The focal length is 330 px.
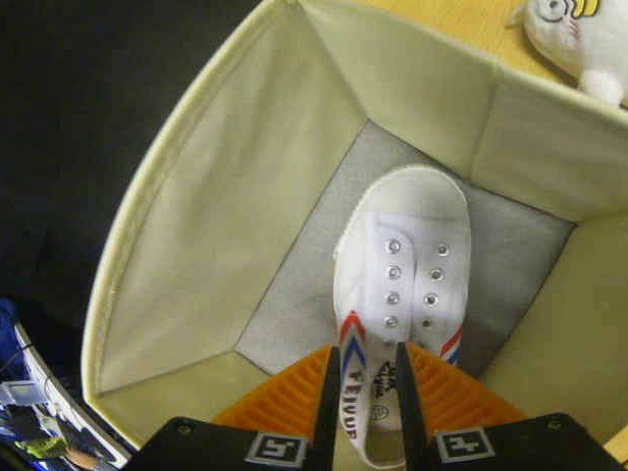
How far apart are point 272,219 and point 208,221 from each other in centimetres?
6.2

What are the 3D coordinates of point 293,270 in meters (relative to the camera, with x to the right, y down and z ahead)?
(-0.017, 0.033, 0.271)

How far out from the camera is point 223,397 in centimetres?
22.0

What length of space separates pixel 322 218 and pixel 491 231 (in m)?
0.13

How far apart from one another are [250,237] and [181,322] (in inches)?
3.03

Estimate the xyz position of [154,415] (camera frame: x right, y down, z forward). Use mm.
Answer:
(-105, 128, 162)

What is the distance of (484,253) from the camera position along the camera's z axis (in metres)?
0.21

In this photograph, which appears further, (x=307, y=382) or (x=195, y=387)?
(x=195, y=387)

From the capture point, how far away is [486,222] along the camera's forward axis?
21.6 cm

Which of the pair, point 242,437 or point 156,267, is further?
point 156,267

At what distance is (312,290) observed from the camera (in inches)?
10.37

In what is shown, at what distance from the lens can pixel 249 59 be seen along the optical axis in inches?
5.00

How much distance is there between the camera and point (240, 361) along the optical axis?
27.4 cm

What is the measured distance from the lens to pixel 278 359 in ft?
0.89

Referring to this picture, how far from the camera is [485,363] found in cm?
20.6

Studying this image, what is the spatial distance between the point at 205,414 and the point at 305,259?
0.16m

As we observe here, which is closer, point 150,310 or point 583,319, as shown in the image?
point 583,319
